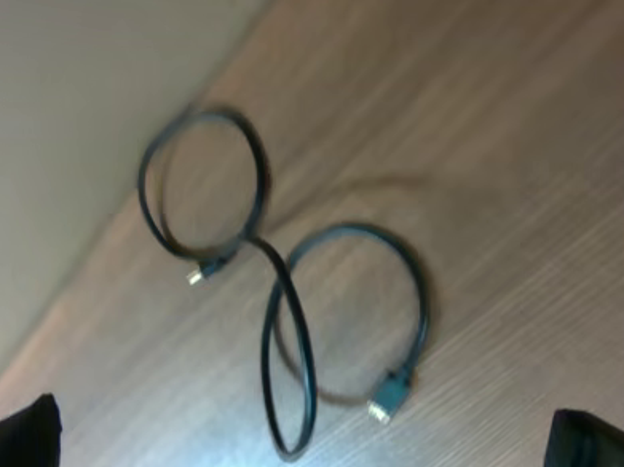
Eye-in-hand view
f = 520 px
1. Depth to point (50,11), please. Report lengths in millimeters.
286 mm
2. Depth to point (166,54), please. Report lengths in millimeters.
350 mm
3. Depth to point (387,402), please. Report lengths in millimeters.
279 mm
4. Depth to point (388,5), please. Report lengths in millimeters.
306 mm
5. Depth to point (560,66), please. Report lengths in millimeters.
255 mm
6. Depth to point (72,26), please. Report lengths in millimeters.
298 mm
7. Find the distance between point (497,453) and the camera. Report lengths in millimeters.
250 mm
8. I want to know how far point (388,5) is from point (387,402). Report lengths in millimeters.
228 mm
